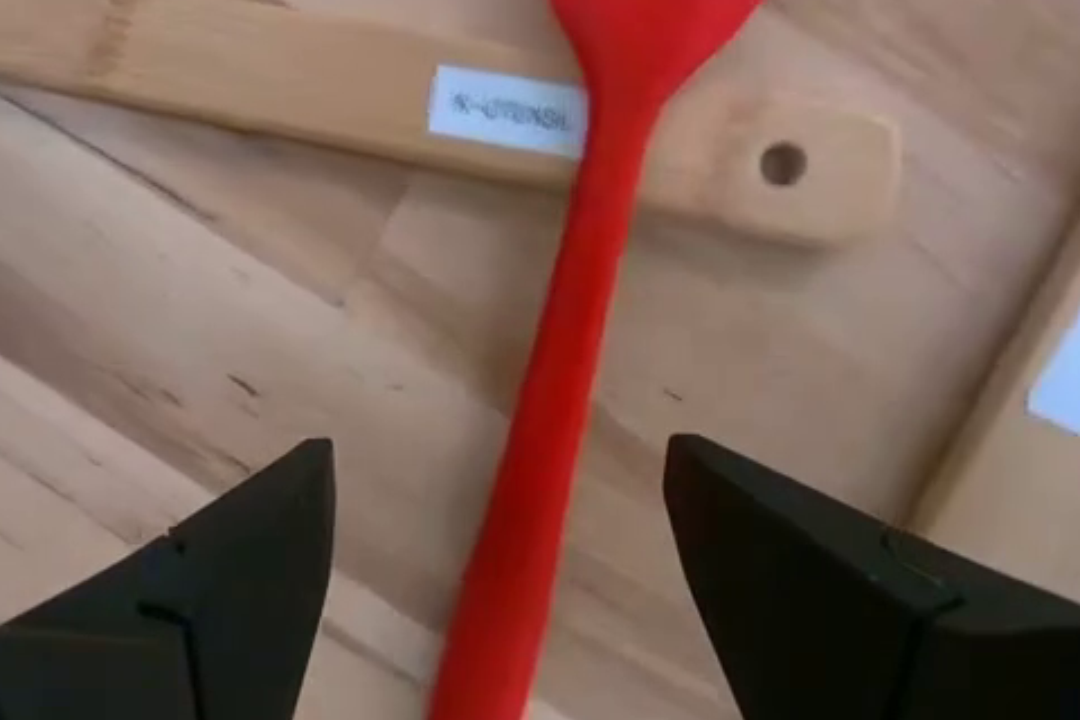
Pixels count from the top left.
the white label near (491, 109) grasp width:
0.012 m
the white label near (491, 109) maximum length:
0.029 m
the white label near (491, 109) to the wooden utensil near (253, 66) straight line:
0.046 m
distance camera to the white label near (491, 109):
0.135 m
